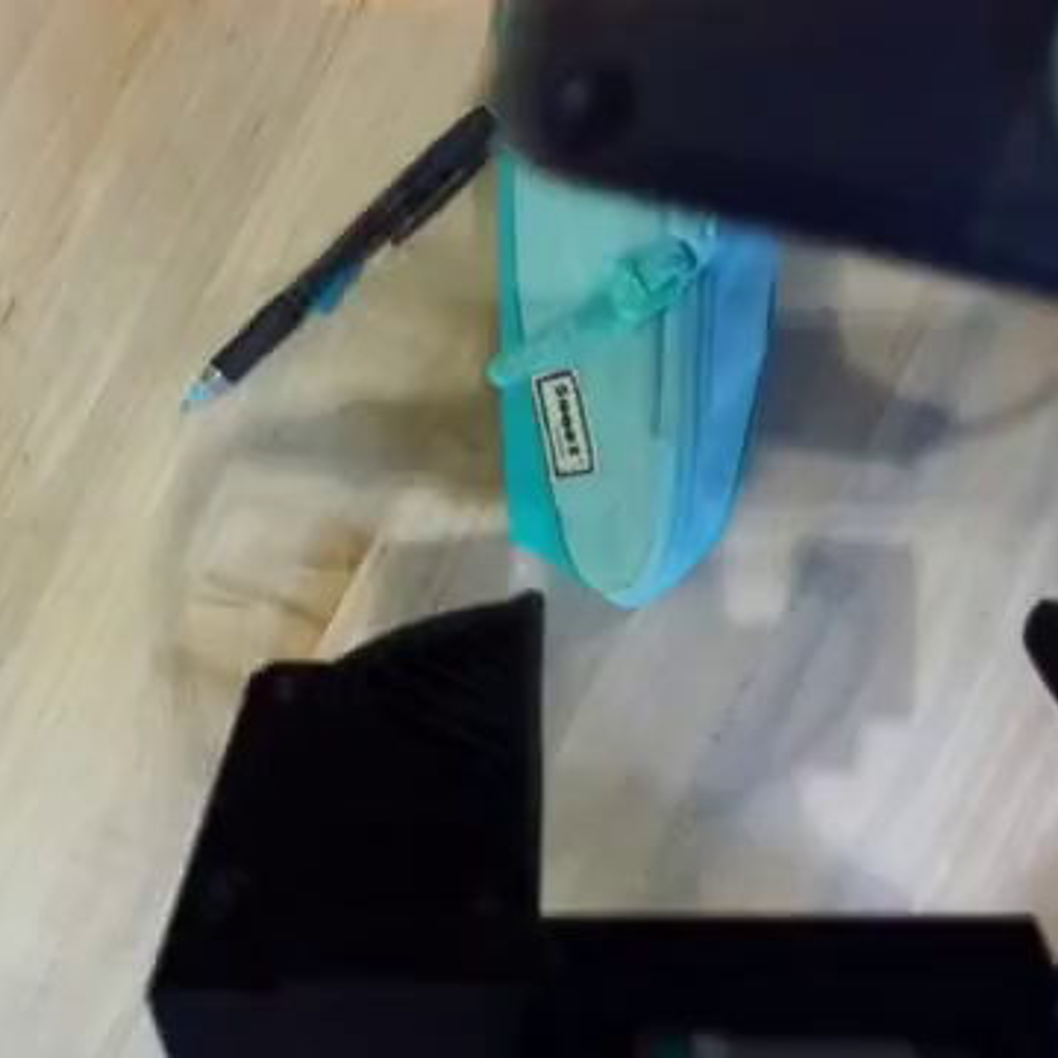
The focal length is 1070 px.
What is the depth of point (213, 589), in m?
0.370
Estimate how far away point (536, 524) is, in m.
0.354
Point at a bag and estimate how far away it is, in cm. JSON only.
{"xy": [627, 412], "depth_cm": 30.4}
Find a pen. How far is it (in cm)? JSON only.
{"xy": [336, 265], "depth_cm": 36.5}
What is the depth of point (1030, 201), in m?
0.071
